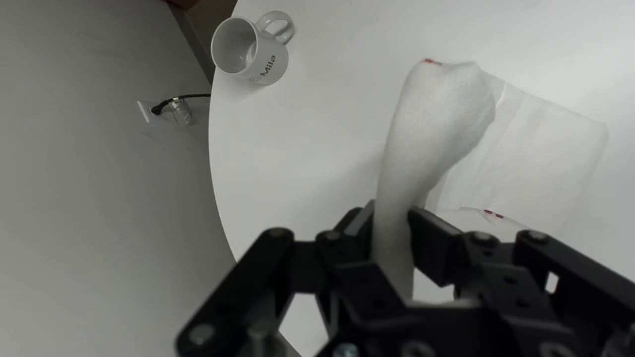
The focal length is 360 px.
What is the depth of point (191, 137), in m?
1.220
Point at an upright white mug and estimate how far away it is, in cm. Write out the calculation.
Pixel: (273, 58)
Endpoints: (212, 36), (287, 52)
Span in the image = sqrt((287 - 212)^2 + (52 - 36)^2) = 77 px
Actual span: about 11.8 cm
Depth = focal length * actual span / span in the image = 360 * 11.8 / 77 = 55.2 cm
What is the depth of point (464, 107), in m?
0.144
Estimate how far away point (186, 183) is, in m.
1.076
